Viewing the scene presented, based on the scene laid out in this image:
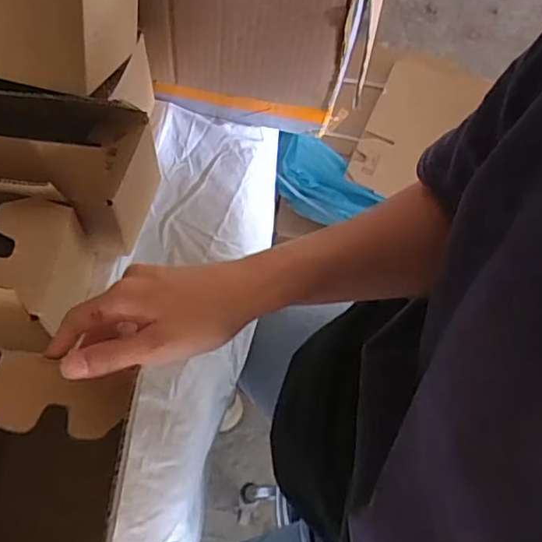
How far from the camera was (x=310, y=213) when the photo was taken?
3.329ft

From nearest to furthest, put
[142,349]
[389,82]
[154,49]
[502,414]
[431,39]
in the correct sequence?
[502,414] < [142,349] < [154,49] < [389,82] < [431,39]

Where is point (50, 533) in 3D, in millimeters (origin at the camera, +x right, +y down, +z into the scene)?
(-176, 201, 474)

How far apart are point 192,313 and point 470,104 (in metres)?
0.775

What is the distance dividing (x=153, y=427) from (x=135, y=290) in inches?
7.47

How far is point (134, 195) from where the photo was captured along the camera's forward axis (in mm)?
742

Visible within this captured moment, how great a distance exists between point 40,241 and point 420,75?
0.751m

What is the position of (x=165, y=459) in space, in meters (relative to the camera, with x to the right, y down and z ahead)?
(-0.089, 0.149, 0.495)

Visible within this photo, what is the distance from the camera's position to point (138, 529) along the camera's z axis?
0.474 m

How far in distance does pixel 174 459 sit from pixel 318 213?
571 millimetres

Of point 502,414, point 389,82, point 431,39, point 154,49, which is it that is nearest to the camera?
point 502,414

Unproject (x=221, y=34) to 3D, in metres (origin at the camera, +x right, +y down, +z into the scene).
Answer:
(-0.047, -0.218, 0.504)

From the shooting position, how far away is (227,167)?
608mm

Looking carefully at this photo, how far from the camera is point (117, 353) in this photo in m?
0.347

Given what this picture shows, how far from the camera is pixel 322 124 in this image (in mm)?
610

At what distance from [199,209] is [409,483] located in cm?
33.7

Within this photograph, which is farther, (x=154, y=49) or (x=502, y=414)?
(x=154, y=49)

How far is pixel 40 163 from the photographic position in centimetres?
40.8

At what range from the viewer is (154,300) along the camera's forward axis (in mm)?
349

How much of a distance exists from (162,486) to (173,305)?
0.208 m

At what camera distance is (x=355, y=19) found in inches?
18.65

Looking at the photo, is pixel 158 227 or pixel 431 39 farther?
pixel 431 39

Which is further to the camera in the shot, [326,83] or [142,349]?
[326,83]
